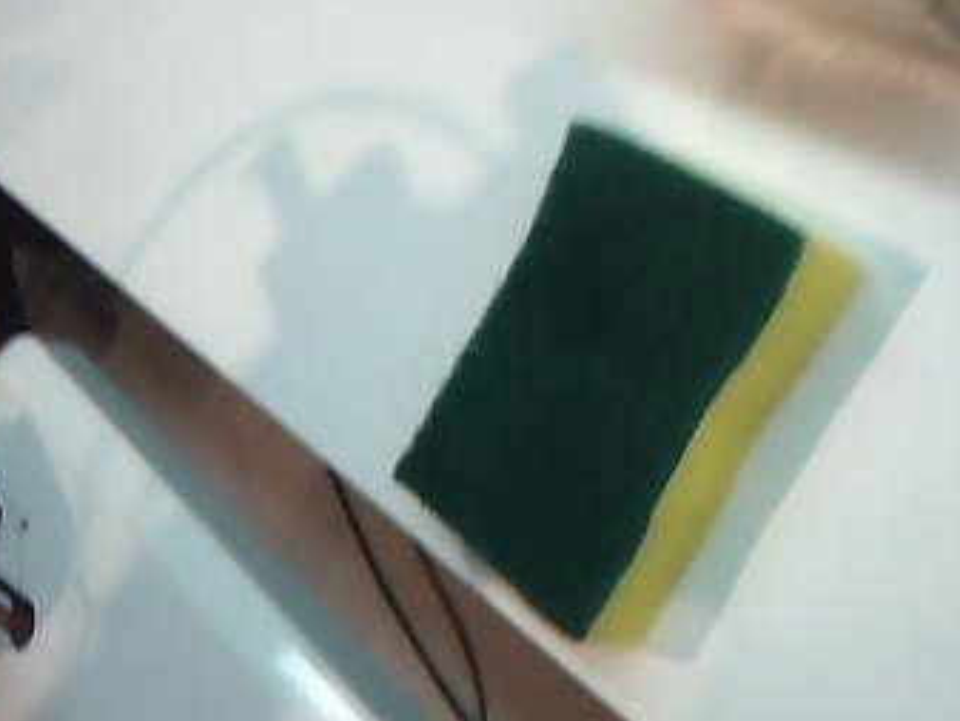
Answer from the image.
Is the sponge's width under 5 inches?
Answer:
yes
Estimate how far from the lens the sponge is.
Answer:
about 11.0 inches
